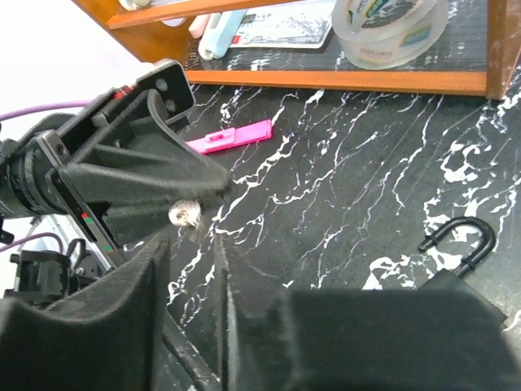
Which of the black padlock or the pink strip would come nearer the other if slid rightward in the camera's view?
The pink strip

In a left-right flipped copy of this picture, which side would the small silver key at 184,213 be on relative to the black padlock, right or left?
Right

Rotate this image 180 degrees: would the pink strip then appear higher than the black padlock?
No

